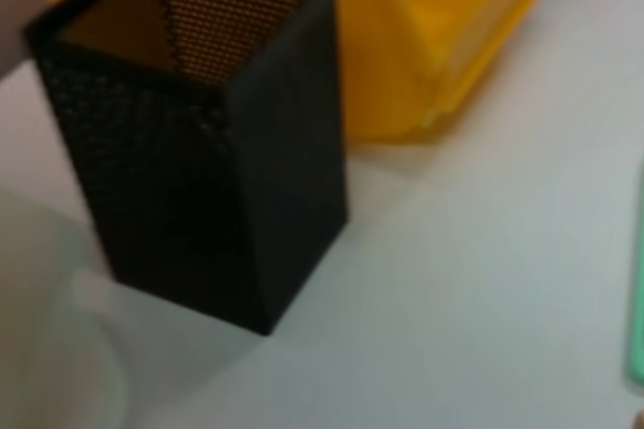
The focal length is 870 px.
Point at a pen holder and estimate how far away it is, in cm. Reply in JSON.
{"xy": [204, 136], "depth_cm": 25.2}
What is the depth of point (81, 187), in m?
0.297
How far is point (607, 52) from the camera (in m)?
0.425
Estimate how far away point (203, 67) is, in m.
0.327
